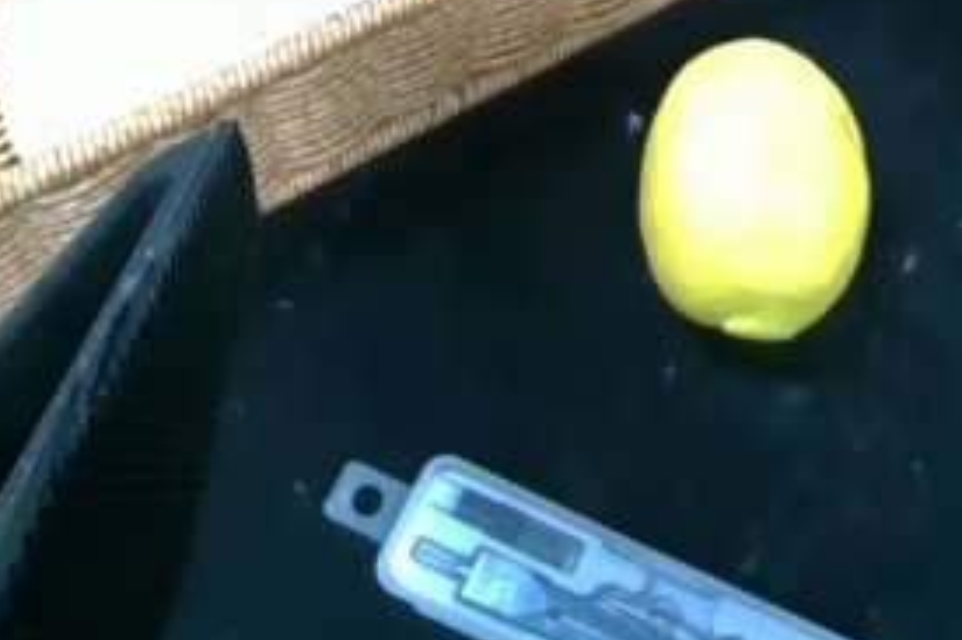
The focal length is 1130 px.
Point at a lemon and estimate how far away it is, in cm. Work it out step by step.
Location: (757, 187)
Endpoints: (753, 40), (753, 340)
Span in pixels = 340 - 40 = 300 px
Actual span ~ 7.8 cm
Depth = focal length * actual span / span in pixels = 1130 * 7.8 / 300 = 29.4 cm
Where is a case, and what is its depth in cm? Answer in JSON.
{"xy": [617, 624], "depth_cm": 27.0}
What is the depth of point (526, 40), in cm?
33.6
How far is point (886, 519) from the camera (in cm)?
29.5
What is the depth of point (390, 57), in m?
0.304
